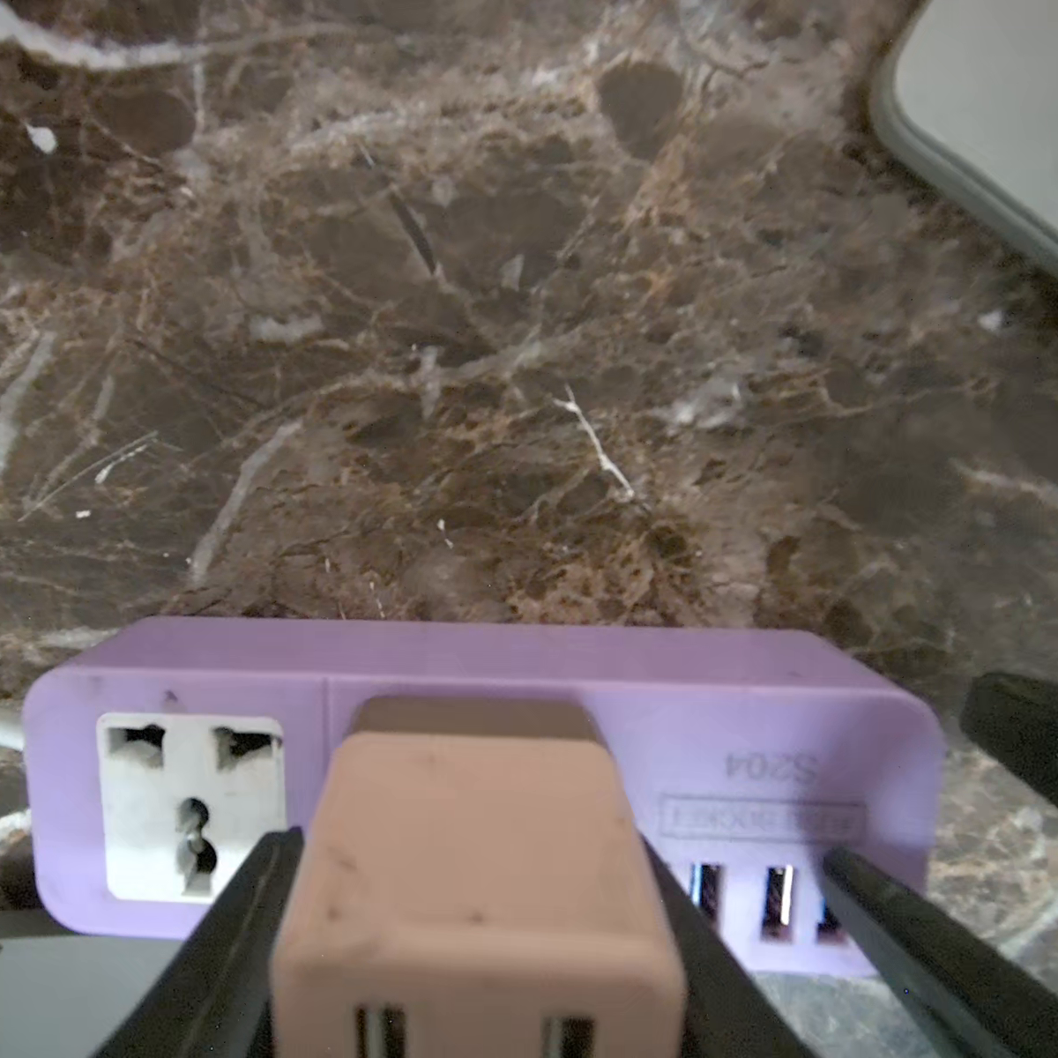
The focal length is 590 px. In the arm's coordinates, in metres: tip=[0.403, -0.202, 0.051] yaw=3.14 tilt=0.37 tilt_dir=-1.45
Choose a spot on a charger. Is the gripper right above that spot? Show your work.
Charger: at (474, 908)
Going straight down, the gripper lands at: (455, 748)
Offset right in the picture ≈ 0.005 m
Offset up in the picture ≈ 0.018 m, after correcting for the viewing angle (in raw pixels, the point is below the landing spot)
Picture right, in the arm's axes = (cos(yaw), sin(yaw)) = (cos(3.14), sin(3.14)) = (-1.000, 0.002)
Picture up, in the arm's axes = (-sin(yaw), cos(yaw)) = (-0.002, -1.000)
Move = offset right × picture right + offset up × picture up = 0.005 × (-1.000, 0.002) + 0.018 × (-0.002, -1.000) = (-0.005, -0.018) m
Target = tip + move = (0.403, -0.202) + (-0.005, -0.018) = (0.398, -0.220) m
Distance to move = √((-0.005)² + (-0.018)²) = 0.019 m
Lined up (within 0.02 m)? 0.019 < 0.02, so yes
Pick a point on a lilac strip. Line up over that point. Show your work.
Lilac strip: at (754, 697)
Going straight down, the gripper lands at: (455, 748)
Offset right in the picture ≈ 0.050 m
Offset up in the picture ≈ 0.023 m
Picture right, in the arm's axes = (cos(yaw), sin(yaw)) = (cos(3.14), sin(3.14)) = (-1.000, 0.002)
Picture up, in the arm's axes = (-sin(yaw), cos(yaw)) = (-0.002, -1.000)
Move = offset right × picture right + offset up × picture up = 0.050 × (-1.000, 0.002) + 0.023 × (-0.002, -1.000) = (-0.050, -0.023) m
Target = tip + move = (0.403, -0.202) + (-0.050, -0.023) = (0.353, -0.225) m
Distance to move = √((-0.050)² + (-0.023)²) = 0.055 m
Lined up already (within 0.02 m)? 0.055 ≥ 0.02, so no
